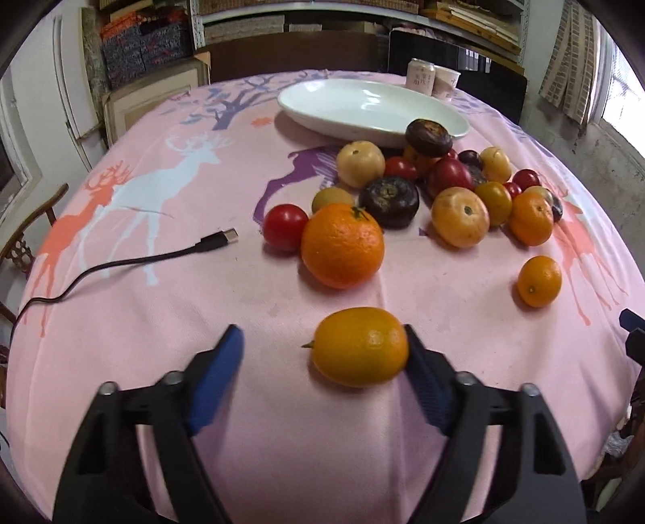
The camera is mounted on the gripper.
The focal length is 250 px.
Input: In the real world, how wide is the small orange fruit in millimetres?
Output: 40
Input: Which sits closer to the camera, the can or the empty white dish, in this frame?
Output: empty white dish
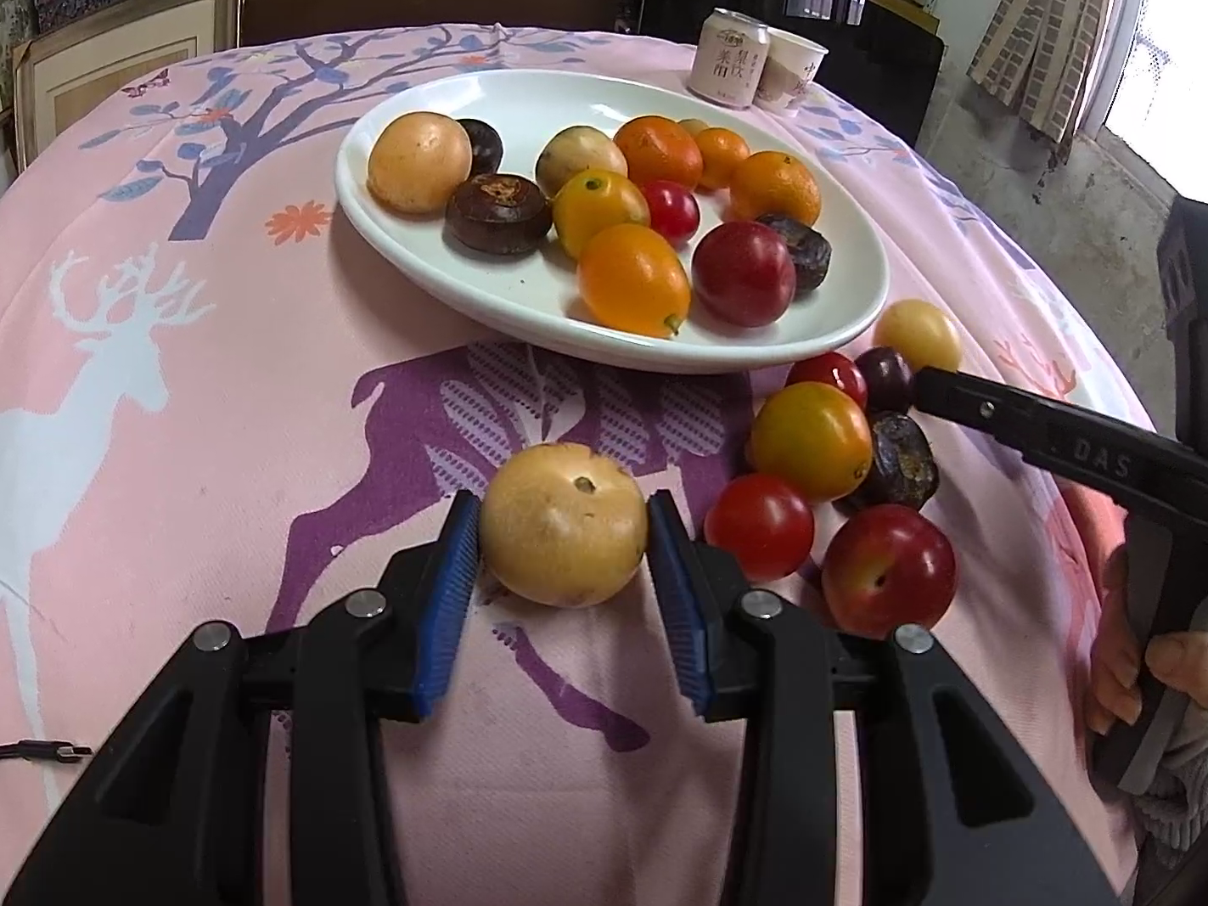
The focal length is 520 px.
Input: In the real world, how wide is the tan round fruit at 564,523 in millimetres?
Output: 37
Input: Which sits closer to the camera, the pale yellow fruit at 918,331 or the white oval plate, in this frame?
Output: pale yellow fruit
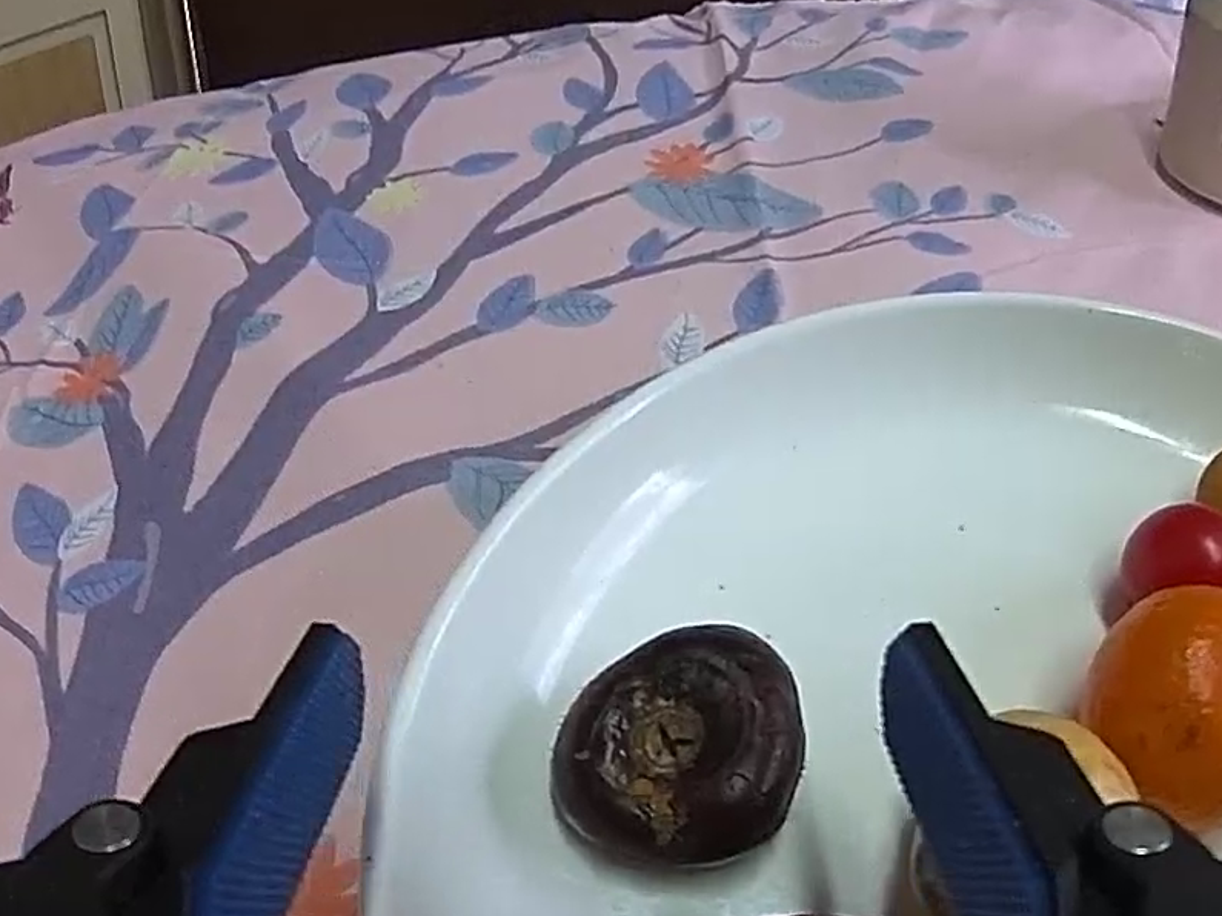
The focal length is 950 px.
Input: In the real world, how wide is the dark brown fruit in millimetres?
Output: 43
Input: Which sits closer to the camera, the dark brown fruit or the white plate, in this frame?
Output: dark brown fruit
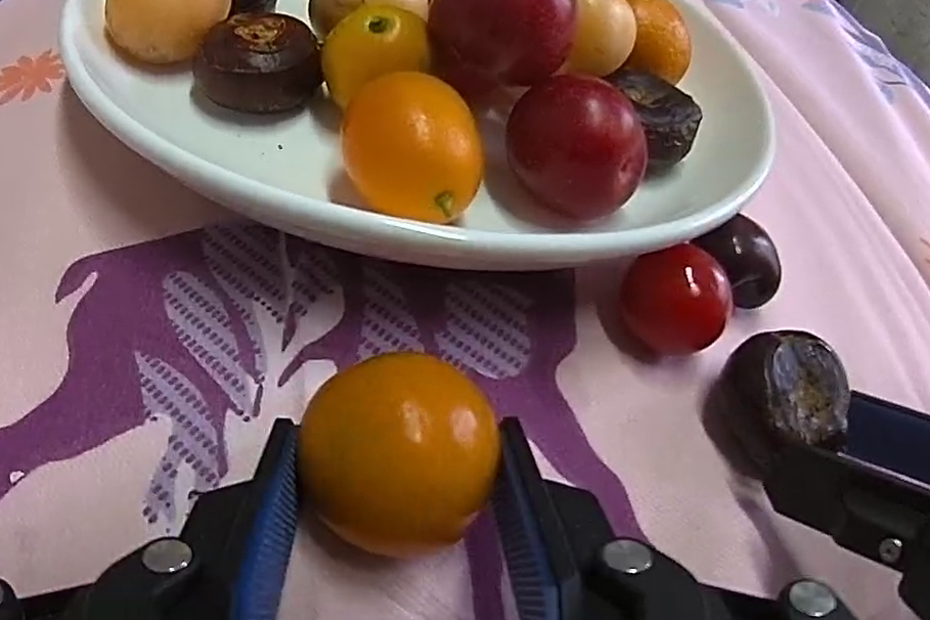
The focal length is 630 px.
Input: In the real world, how wide is the orange fruit in millimetres?
Output: 35
